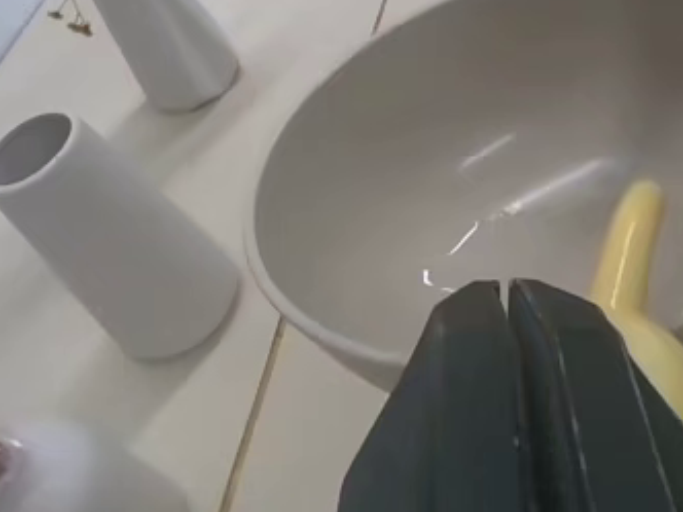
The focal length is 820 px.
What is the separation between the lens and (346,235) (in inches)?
8.68

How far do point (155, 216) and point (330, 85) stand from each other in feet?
0.712

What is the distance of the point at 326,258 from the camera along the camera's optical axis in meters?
0.212

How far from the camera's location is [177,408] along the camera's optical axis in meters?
0.425

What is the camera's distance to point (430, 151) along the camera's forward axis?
236 millimetres

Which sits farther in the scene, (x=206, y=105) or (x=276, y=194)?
(x=206, y=105)

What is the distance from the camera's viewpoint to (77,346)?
0.491 metres

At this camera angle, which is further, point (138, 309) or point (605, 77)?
point (138, 309)

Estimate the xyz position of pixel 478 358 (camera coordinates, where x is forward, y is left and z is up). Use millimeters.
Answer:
(71, -12, -9)

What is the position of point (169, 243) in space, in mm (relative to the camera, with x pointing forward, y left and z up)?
(426, 86, 6)

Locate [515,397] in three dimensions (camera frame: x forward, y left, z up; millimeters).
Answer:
(67, -14, -12)

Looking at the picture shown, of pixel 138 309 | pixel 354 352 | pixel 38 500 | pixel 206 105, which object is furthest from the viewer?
pixel 206 105

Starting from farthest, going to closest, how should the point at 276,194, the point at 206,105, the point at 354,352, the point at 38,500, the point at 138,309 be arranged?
the point at 206,105
the point at 138,309
the point at 38,500
the point at 276,194
the point at 354,352

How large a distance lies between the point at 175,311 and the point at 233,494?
105 mm

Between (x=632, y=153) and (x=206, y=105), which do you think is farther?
(x=206, y=105)

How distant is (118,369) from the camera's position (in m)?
0.464

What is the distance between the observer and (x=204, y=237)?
445 millimetres

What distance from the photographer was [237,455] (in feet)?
1.293

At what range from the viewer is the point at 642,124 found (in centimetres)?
21.5

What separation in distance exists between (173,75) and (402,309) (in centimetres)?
42.9

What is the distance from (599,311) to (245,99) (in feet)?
1.755

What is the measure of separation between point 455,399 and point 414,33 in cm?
18.0

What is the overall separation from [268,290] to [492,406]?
0.405ft
